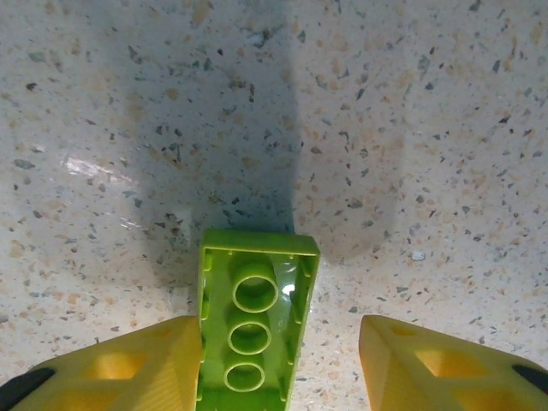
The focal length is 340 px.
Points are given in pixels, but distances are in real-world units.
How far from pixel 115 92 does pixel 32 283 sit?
0.063 m

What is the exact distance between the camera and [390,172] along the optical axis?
9.8 cm

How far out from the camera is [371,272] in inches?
4.35

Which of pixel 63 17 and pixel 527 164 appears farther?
pixel 527 164

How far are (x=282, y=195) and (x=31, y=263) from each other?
0.075 metres

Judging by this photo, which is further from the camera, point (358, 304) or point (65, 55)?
point (358, 304)

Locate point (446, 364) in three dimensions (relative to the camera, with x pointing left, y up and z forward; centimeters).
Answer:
(-3.7, -3.3, 7.1)

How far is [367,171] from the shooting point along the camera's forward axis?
0.097 metres

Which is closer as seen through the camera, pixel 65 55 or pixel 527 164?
pixel 65 55

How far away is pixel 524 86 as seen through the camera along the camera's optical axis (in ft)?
0.302

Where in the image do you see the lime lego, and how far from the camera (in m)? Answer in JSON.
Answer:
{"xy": [253, 343], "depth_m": 0.102}

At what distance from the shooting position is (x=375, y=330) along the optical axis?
8.0cm

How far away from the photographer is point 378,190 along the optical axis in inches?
3.91

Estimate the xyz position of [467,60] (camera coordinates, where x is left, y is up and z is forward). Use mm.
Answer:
(-51, 39, 88)

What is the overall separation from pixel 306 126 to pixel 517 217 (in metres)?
0.077

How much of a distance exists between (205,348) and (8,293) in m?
0.061

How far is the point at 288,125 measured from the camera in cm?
8.9

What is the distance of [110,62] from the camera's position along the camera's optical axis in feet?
0.259
